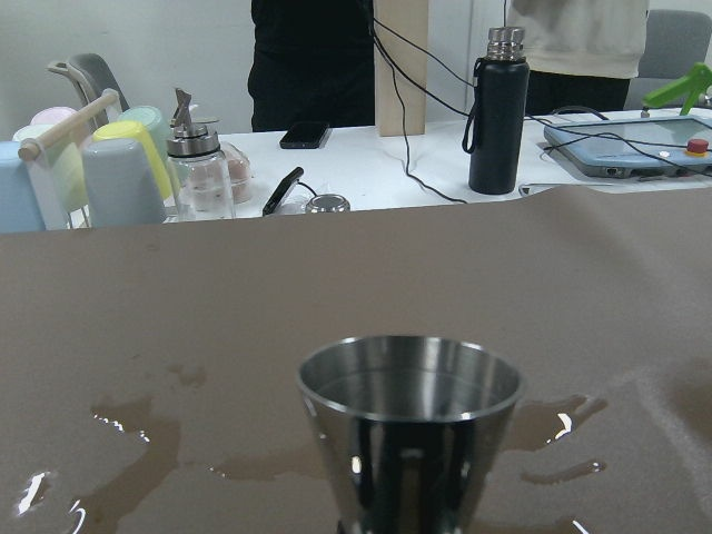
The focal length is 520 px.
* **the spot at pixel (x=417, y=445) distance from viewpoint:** 6 in
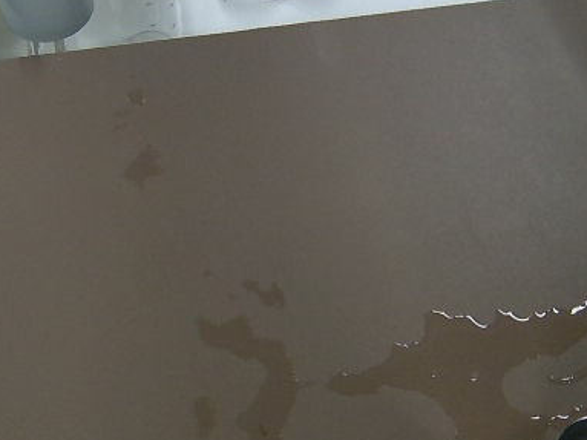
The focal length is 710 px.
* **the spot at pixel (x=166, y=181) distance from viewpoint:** 20 in
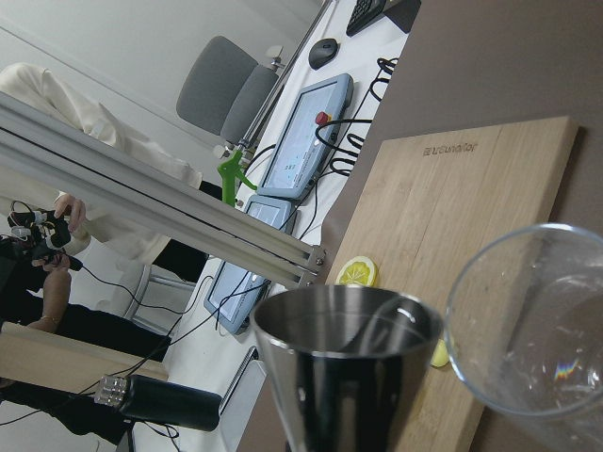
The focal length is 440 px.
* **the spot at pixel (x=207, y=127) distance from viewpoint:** 86 in
